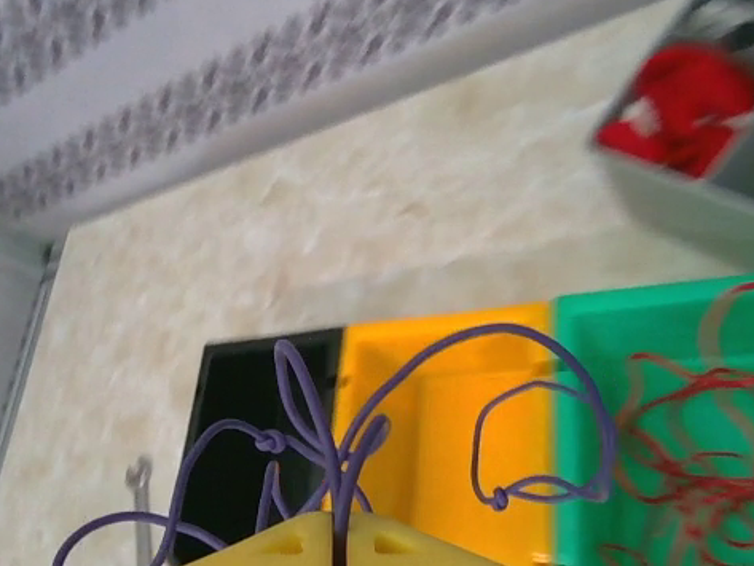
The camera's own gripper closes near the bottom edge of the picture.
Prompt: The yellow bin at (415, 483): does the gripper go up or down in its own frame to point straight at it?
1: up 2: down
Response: 2

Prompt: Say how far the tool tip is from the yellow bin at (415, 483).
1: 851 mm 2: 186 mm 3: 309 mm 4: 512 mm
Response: 3

